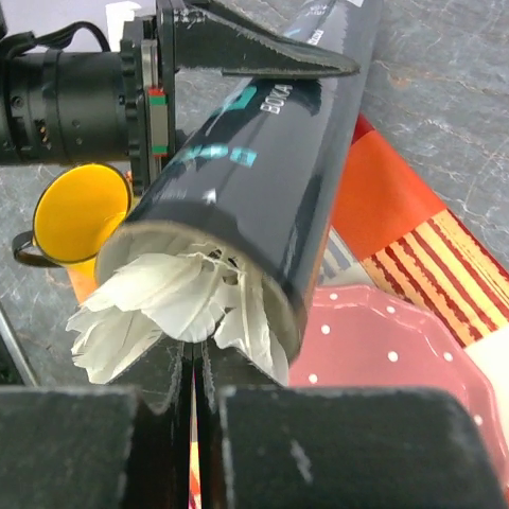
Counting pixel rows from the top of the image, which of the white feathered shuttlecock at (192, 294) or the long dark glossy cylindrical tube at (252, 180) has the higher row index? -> the white feathered shuttlecock
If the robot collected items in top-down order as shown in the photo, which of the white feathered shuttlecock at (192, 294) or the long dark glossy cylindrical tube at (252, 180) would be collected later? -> the white feathered shuttlecock
